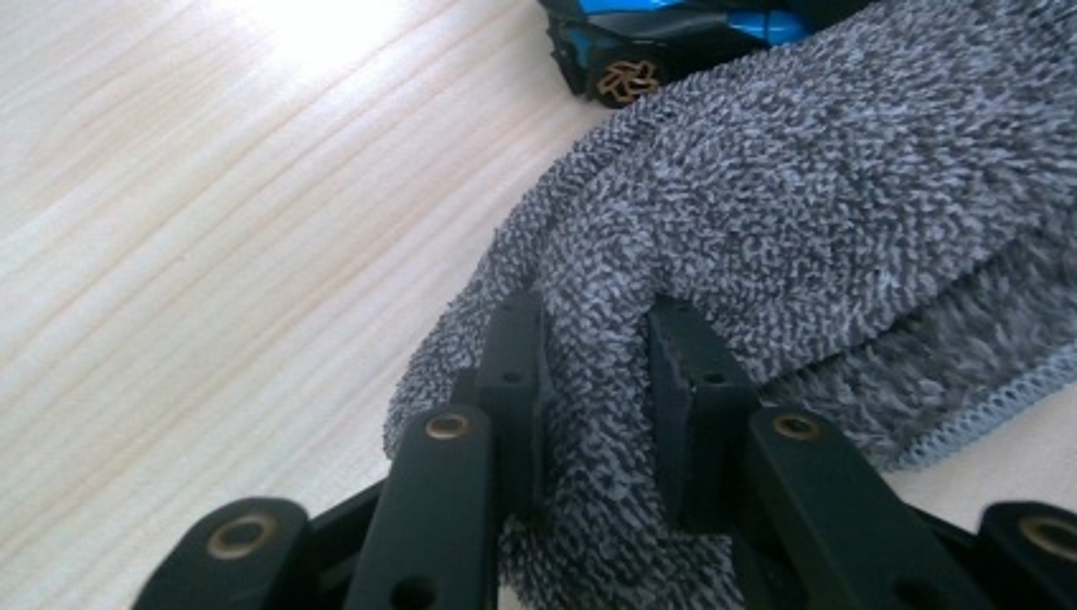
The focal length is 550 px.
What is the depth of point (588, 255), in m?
0.085
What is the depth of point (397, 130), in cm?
16.0
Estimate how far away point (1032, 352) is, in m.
0.088
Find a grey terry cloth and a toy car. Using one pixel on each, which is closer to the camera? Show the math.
Grey terry cloth: pixel (829, 194), depth ≈ 8.0 cm
Toy car: pixel (633, 44), depth ≈ 13.7 cm
Compare the depths: 8.0 < 13.7
Closer: grey terry cloth
